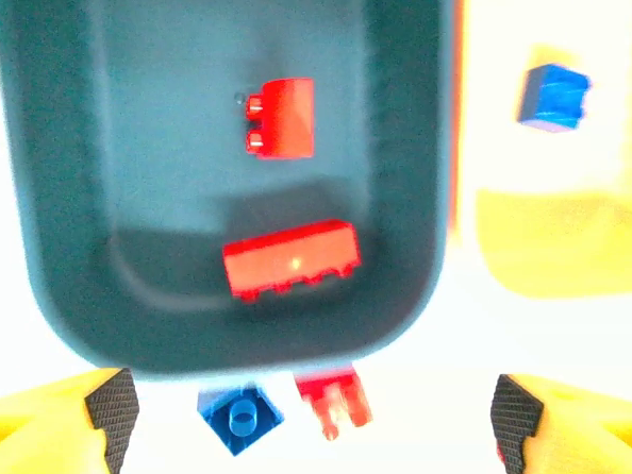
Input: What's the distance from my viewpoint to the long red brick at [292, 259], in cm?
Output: 19.8cm.
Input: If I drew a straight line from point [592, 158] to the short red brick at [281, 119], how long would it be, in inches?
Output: I get 8.3in.
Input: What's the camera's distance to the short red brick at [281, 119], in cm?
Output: Close to 17.8cm.
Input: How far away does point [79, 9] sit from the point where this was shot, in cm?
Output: Somewhere near 18.1cm.
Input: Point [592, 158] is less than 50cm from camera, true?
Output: yes
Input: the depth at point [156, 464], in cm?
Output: Approximately 23.2cm.
